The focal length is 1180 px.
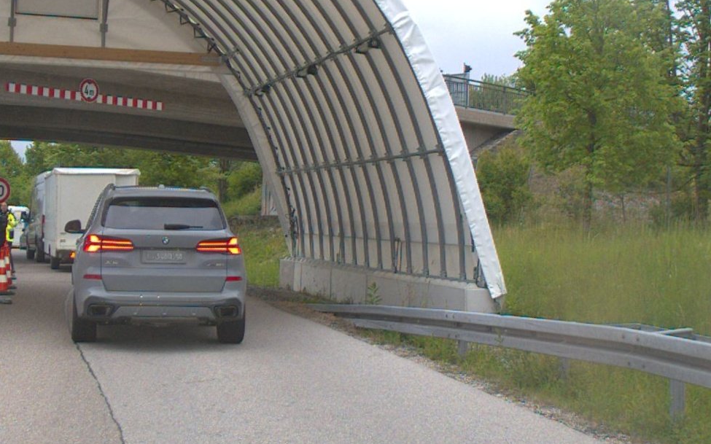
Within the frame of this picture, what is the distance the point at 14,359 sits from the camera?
11.6 meters

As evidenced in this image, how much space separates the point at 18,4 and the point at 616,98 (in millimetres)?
13365

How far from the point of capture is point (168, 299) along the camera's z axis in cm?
1234

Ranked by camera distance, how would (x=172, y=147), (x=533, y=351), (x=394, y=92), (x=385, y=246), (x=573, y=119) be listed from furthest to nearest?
(x=172, y=147) > (x=573, y=119) > (x=385, y=246) > (x=394, y=92) > (x=533, y=351)

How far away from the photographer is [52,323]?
50.7 ft

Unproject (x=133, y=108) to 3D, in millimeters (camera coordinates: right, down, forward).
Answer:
(-7416, -3631, 38794)

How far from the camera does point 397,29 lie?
1576 cm

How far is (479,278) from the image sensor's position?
16780 millimetres

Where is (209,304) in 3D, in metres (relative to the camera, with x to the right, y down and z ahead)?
(-1.56, 0.84, 12.53)

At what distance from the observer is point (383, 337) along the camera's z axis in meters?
15.0

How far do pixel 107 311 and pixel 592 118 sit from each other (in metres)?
17.1

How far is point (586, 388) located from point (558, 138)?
16705mm

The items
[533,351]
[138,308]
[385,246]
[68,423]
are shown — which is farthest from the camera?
[385,246]

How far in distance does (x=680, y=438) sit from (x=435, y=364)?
4.02m

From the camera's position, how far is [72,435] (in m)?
7.83

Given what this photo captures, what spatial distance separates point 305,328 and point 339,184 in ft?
22.0

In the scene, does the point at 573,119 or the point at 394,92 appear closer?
the point at 394,92

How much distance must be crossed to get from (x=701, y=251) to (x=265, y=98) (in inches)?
455

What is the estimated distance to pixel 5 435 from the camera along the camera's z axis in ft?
25.4

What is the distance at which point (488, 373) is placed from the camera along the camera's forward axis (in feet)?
38.5

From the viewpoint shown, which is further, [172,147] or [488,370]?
[172,147]

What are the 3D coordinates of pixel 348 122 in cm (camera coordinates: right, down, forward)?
(-14, -164, 2048)

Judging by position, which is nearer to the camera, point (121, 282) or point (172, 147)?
point (121, 282)
